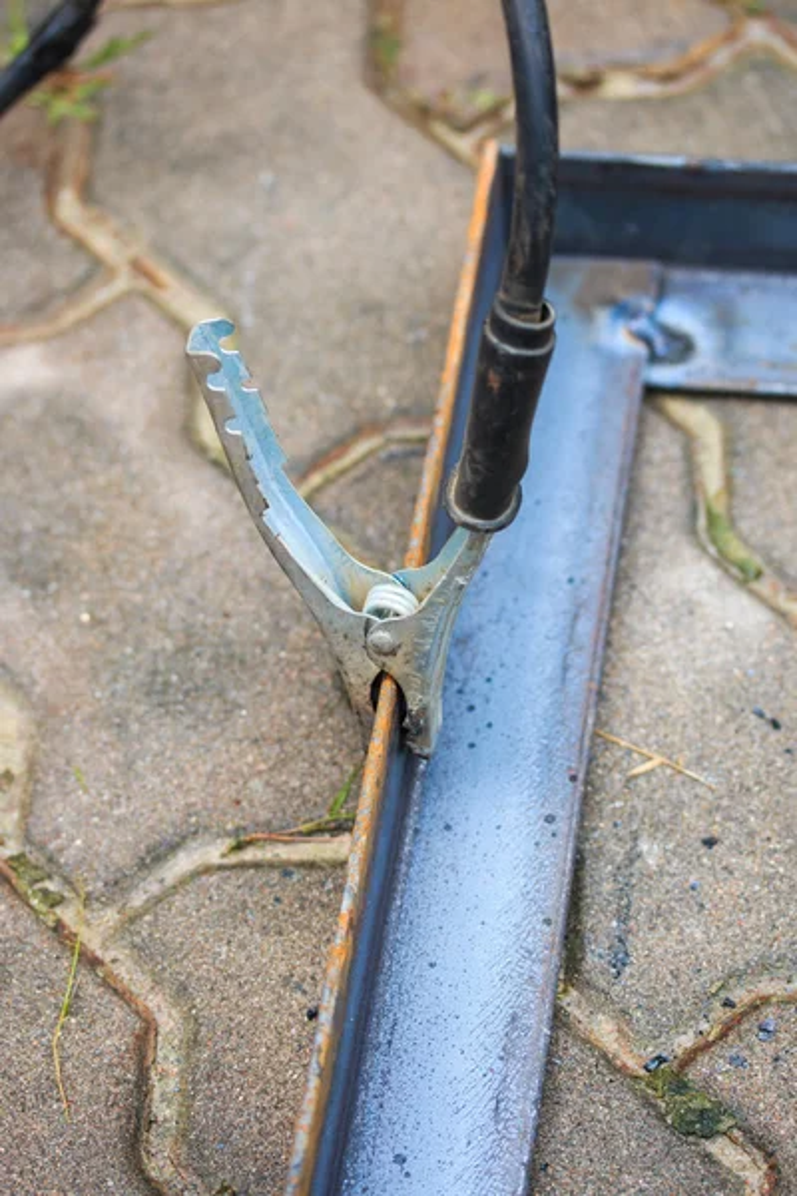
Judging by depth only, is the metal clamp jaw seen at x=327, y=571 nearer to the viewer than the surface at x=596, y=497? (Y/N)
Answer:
Y
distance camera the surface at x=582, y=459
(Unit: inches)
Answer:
approx. 32.5 inches
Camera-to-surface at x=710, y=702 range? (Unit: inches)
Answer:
approx. 30.5 inches
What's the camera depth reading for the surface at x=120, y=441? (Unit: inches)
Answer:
approx. 34.3 inches
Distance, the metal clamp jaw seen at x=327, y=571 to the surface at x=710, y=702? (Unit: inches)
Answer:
approx. 6.6 inches
